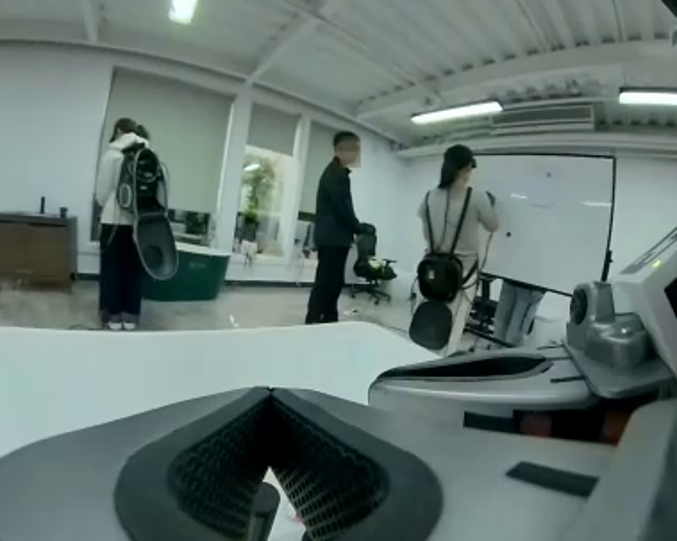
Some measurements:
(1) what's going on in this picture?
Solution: a few people are standing around a bright room with big windows and a white ceiling, seen past a dark gripper and a white table up close.
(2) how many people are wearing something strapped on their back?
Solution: two people have something strapped on their back.
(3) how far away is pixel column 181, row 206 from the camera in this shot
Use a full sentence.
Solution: Pixel column 181, row 206 lies at roughly 2.91 metres from the camera.
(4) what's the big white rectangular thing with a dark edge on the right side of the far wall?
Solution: a whiteboard or screen
